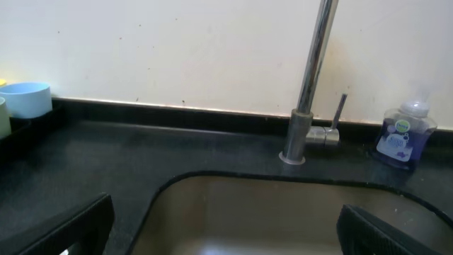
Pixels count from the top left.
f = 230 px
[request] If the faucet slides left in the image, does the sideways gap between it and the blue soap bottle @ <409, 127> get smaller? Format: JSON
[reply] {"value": "no"}
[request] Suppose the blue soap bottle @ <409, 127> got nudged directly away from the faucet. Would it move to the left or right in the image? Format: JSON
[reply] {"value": "right"}
